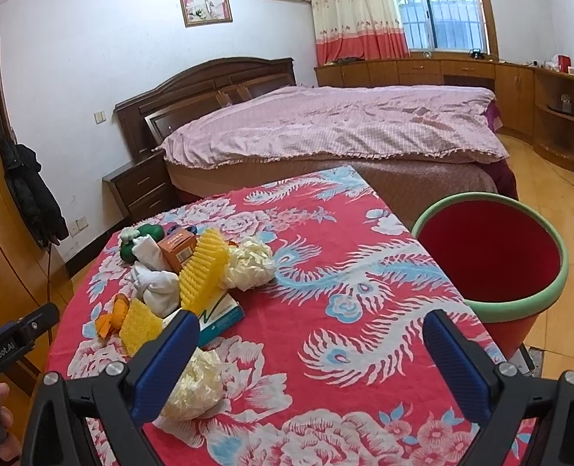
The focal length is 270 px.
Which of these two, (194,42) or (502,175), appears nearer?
(502,175)

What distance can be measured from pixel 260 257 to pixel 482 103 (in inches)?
65.65

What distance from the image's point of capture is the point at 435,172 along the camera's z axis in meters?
0.678

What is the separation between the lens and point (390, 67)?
253.7cm

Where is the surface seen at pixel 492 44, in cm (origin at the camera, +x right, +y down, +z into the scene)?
(225.1, -217.0, 180.5)

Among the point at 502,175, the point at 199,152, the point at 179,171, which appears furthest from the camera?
the point at 179,171

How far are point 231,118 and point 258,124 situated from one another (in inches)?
14.88

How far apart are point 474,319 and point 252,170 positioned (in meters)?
1.089

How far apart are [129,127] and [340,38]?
9.034 ft

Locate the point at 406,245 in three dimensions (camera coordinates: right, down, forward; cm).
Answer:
(13.7, 1.5, 29.1)

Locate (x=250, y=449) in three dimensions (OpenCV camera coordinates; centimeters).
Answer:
(-3.1, 15.7, 15.0)

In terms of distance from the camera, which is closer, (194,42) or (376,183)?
(376,183)

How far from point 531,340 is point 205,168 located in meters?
1.643

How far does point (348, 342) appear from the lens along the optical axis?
0.212 m

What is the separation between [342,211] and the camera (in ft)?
1.291

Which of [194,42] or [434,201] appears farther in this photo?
[194,42]

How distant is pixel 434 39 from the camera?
7.658ft

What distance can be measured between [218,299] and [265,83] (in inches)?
111.05

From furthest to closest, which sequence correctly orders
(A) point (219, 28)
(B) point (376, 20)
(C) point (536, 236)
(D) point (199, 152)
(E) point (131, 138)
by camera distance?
(B) point (376, 20) → (A) point (219, 28) → (E) point (131, 138) → (D) point (199, 152) → (C) point (536, 236)

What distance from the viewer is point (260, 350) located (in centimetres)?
22.7

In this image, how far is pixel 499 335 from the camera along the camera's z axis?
227 millimetres

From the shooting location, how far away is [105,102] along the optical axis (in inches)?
61.35

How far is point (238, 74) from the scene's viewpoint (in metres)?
2.336
